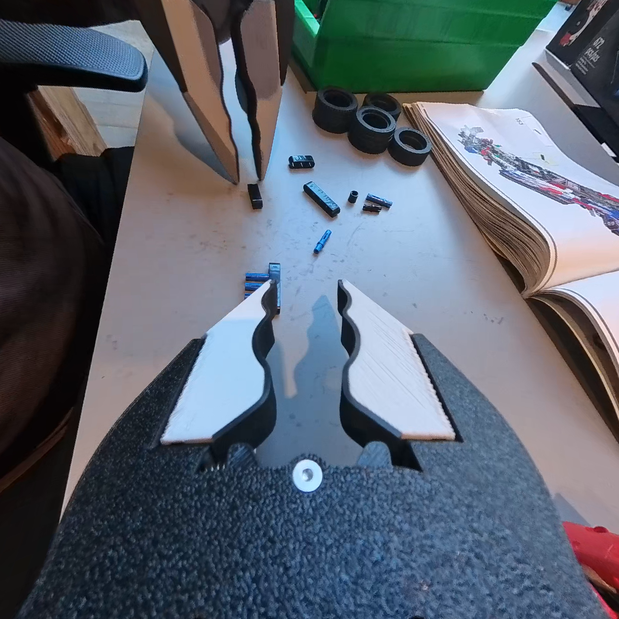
> What's the distance between the point at (499, 386) and the point at (413, 441), in centimetres?
16.4 cm
> Which is farther away in this picture, the point at (413, 441) or the point at (195, 231)?
The point at (195, 231)
> Judge whether the point at (358, 125) lies more than 50 cm away from the camera.
Nope
> Distance from camera: which is greater, the point at (535, 419) or the point at (185, 30)?
The point at (535, 419)
> Taking depth into account, what's the distance between the point at (185, 30) and the point at (472, 367), in centimetres?
27.8 cm
> What's the distance to the point at (472, 367) from the camera position, in centimetres?
18.6 cm
